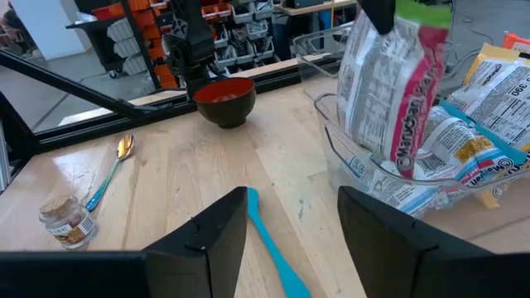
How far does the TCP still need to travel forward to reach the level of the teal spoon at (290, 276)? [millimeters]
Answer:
87 millimeters.
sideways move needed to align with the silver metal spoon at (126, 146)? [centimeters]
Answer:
26.1 centimeters left.
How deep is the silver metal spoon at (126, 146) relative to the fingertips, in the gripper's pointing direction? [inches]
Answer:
13.8 inches.
